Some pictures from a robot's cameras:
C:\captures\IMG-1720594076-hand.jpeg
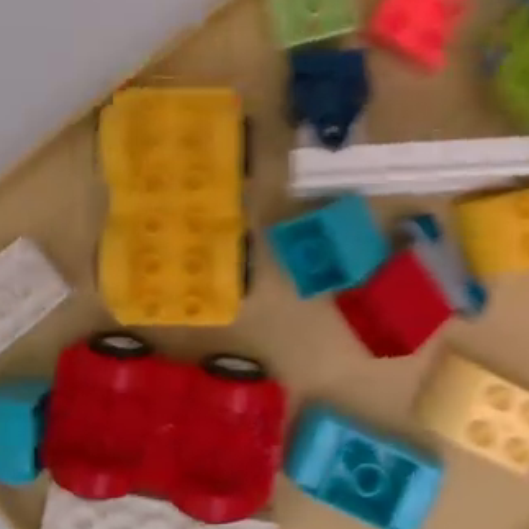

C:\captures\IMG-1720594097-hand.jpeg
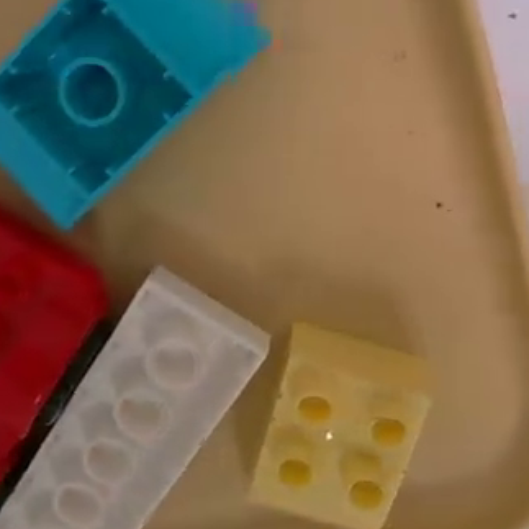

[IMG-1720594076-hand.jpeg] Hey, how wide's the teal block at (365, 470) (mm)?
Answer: 36 mm
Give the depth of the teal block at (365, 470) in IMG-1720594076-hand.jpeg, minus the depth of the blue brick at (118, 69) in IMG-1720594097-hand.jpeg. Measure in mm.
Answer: 138 mm
